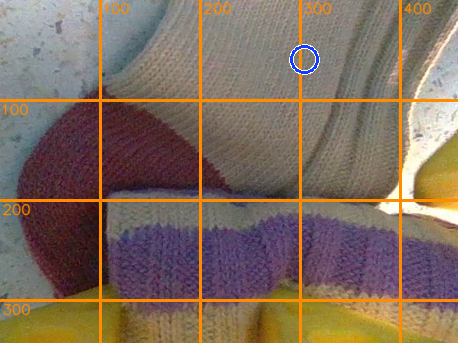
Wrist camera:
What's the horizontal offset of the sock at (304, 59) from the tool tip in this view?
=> Best guess: 1.2 in right.
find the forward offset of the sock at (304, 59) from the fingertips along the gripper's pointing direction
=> Roughly 1.7 in ahead of the tips.
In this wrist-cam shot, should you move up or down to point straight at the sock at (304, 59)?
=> Up from the camera's view.
